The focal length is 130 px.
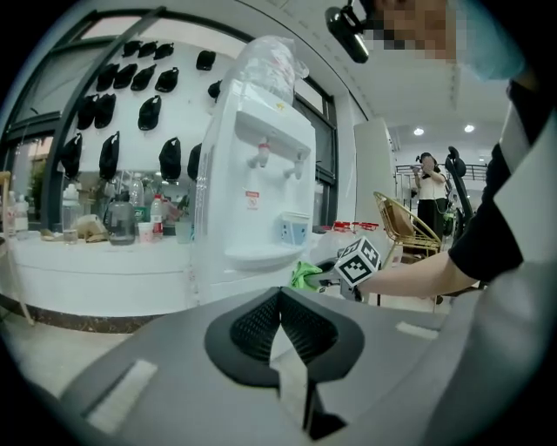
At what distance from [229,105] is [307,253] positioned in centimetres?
43.1

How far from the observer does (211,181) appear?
0.687 feet

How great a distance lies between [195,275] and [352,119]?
2.35 meters

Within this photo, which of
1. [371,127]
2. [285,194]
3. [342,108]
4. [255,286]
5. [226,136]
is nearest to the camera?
[226,136]

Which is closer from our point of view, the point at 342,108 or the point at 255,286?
the point at 255,286

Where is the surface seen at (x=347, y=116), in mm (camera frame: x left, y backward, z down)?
(-997, -1440, -1533)

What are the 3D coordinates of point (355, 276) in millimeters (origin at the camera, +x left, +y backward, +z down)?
(-167, -248, 115)

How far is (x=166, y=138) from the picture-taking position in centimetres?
58.4

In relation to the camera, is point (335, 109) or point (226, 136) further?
point (335, 109)

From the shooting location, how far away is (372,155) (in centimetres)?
124.9

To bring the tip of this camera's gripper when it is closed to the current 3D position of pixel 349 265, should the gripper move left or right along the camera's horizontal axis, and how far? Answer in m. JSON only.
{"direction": "right", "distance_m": 0.144}

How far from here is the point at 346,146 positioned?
1495 millimetres

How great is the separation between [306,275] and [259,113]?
0.43 meters

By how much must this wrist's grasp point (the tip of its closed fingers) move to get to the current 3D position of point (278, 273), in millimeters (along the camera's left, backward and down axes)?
(8, -211, 73)

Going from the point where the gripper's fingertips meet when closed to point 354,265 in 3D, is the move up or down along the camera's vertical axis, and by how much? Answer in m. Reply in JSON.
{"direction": "down", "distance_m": 0.035}

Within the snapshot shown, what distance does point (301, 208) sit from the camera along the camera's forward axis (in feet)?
1.25

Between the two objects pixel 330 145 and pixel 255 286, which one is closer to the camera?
pixel 255 286

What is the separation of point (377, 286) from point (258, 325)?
296mm

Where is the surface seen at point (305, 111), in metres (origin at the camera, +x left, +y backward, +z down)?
(-0.308, -1.213, -1.280)

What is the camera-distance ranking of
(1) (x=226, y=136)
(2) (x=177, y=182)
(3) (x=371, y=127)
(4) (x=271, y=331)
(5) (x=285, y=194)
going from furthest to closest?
(3) (x=371, y=127) > (2) (x=177, y=182) > (5) (x=285, y=194) > (1) (x=226, y=136) > (4) (x=271, y=331)

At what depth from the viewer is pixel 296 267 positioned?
366mm

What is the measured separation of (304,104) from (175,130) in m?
1.36

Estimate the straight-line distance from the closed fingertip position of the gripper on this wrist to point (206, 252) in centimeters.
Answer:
17.9

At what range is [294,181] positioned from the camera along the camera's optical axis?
1.225ft

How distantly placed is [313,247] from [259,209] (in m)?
0.66

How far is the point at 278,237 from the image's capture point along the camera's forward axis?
0.34 metres

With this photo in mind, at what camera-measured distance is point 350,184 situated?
1.49m
